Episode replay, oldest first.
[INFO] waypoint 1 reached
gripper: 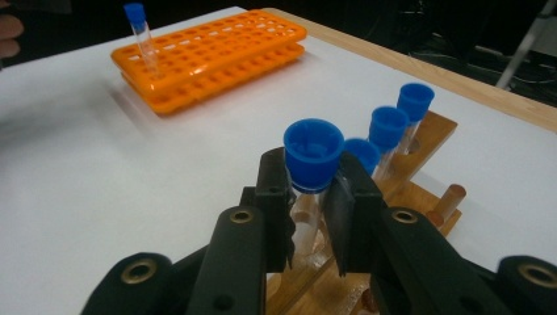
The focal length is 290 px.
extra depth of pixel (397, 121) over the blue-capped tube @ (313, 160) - 2.3 in.
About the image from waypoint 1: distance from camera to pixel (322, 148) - 3.0 in.
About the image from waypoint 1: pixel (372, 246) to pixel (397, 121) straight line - 2.9 in.
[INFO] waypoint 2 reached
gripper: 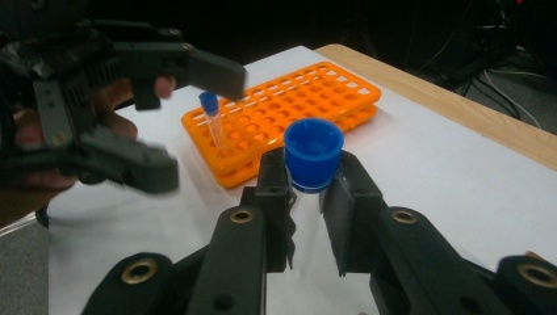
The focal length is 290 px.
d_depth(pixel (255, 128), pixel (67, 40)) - 7.2 in.
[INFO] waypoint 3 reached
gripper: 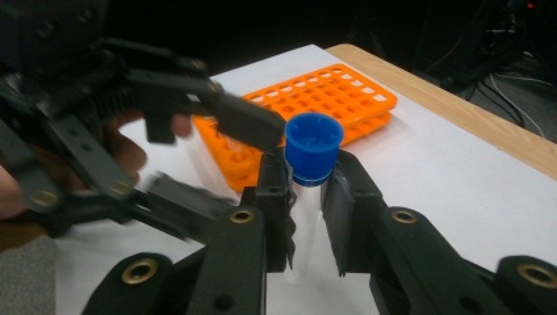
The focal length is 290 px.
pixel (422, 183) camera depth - 12.8 in.
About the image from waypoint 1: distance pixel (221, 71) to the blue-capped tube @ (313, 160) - 12.9 in.
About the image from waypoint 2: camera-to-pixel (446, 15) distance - 50.1 in.
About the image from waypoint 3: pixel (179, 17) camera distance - 36.6 in.
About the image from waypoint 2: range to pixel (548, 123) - 51.0 in.
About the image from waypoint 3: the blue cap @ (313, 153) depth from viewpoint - 2.8 in.
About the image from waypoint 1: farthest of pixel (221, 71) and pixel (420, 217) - Pixel (221, 71).
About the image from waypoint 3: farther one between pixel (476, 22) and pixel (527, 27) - Pixel (527, 27).
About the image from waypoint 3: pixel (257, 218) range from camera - 2.6 in.
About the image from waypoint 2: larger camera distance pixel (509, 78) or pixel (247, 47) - Pixel (509, 78).
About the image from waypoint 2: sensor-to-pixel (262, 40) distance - 48.4 in.
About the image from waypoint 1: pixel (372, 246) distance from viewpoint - 3.0 in.
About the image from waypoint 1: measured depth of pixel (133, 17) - 10.3 in.
